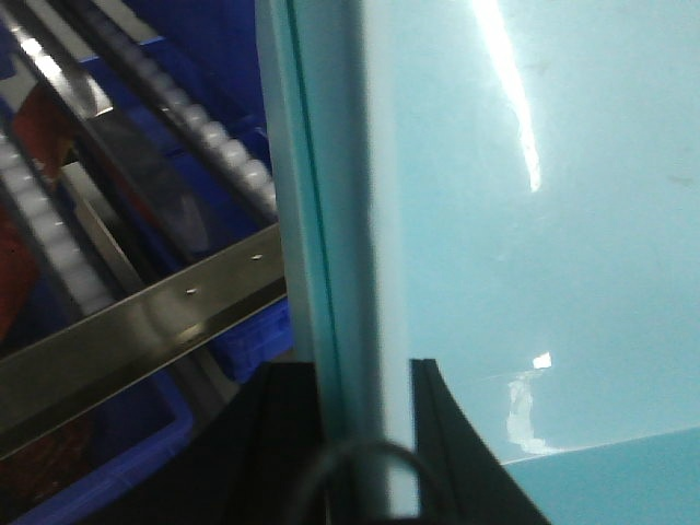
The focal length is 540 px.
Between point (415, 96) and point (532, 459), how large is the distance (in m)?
0.129

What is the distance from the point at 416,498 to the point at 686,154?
6.82 inches

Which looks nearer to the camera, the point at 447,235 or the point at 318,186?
the point at 318,186

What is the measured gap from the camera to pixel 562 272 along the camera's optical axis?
171 millimetres

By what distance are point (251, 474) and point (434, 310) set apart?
90 millimetres

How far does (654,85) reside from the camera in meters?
0.189

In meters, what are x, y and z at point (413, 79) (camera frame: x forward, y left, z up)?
(0.142, -0.020, 0.042)

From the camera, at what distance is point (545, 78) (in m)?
0.159

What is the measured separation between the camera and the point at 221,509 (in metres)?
0.066

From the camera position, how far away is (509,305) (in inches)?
6.47

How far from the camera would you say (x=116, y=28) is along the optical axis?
68.1 centimetres

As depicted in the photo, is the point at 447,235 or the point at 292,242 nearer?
the point at 292,242

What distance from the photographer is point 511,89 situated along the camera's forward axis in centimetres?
15.2

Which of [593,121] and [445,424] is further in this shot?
[593,121]

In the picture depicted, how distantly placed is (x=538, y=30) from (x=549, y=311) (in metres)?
0.084

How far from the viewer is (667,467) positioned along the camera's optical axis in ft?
0.628

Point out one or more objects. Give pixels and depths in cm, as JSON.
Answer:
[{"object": "pale light-blue bin", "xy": [525, 219], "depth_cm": 16.0}]

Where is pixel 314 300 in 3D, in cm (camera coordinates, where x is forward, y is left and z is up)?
(9.5, 0.4, -1.1)
